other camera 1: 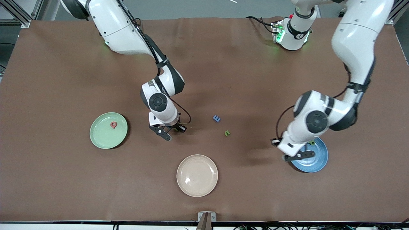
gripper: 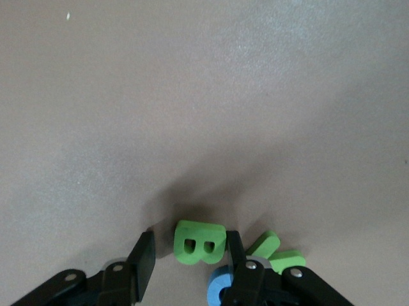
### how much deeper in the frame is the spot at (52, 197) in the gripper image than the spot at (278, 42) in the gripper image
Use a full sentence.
Compared with the spot at (278, 42) in the gripper image, the spot at (52, 197) in the gripper image is farther from the lens by 0.020 meters.

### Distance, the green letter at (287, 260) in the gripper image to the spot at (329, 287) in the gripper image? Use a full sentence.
In the real scene, the green letter at (287, 260) in the gripper image and the spot at (329, 287) in the gripper image are separated by 0.051 meters, point to point.

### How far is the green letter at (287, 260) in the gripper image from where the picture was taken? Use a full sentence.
The image puts the green letter at (287, 260) in the gripper image at a depth of 0.147 meters.

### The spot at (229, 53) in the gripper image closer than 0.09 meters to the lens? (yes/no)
no

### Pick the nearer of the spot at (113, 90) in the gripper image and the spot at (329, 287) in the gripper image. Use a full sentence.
Weighing the spot at (113, 90) in the gripper image against the spot at (329, 287) in the gripper image for camera distance, the nearer is the spot at (329, 287) in the gripper image.

